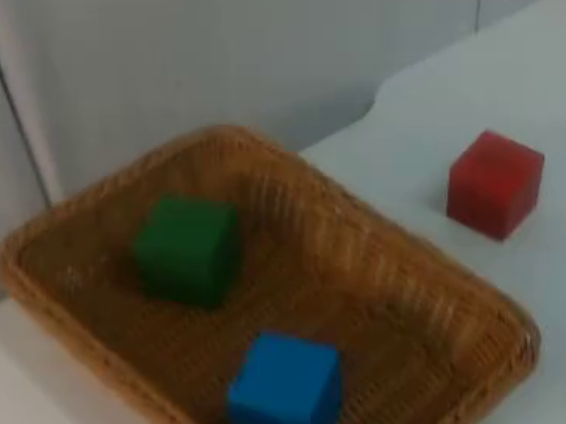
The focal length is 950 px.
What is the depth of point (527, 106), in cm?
78.6
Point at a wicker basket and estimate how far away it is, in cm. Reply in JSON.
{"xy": [432, 342], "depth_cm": 59.6}
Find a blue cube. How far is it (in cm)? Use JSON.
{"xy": [287, 387], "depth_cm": 51.6}
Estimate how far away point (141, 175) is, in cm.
62.0
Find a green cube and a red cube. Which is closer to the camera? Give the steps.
Green cube: pixel (186, 248), depth ≈ 58.1 cm
Red cube: pixel (495, 178), depth ≈ 65.4 cm
Comparison: 58.1 < 65.4
Closer to the camera: green cube
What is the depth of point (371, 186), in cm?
71.7
